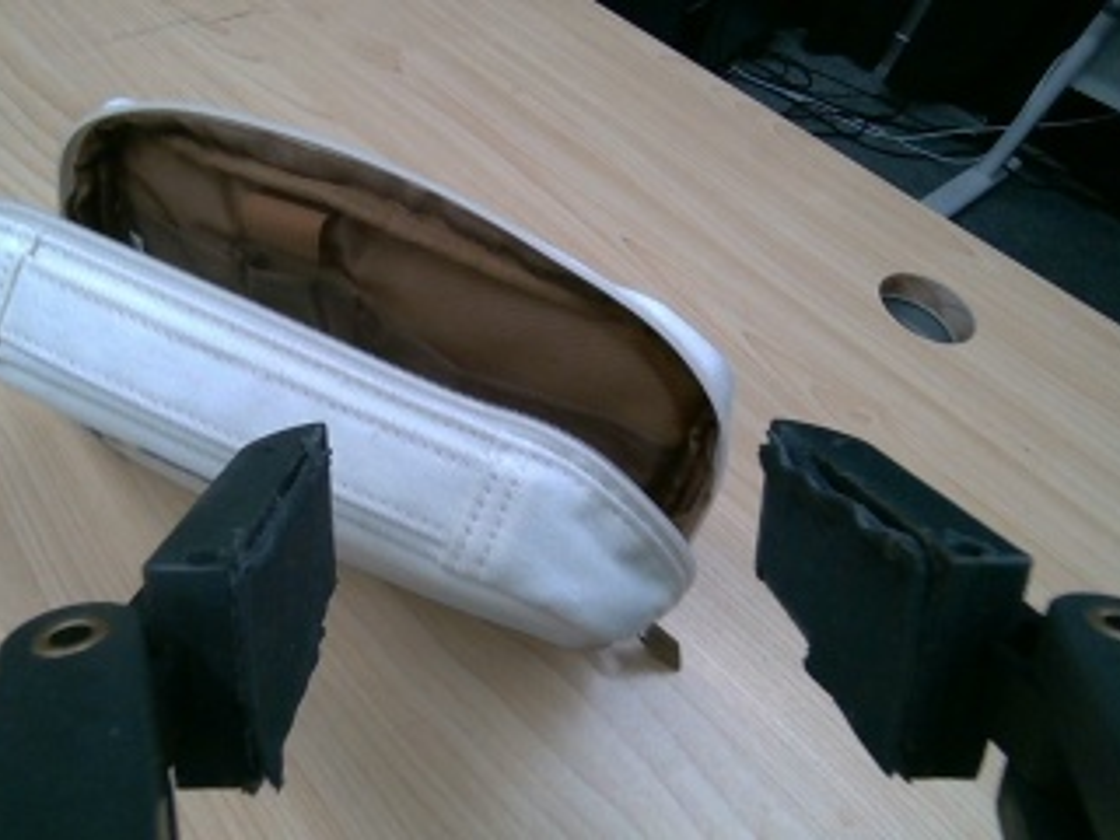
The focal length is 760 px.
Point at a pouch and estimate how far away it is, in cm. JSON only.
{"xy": [159, 341], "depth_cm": 16.6}
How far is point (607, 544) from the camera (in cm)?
16.2
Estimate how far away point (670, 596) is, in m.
0.174
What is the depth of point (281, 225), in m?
0.214
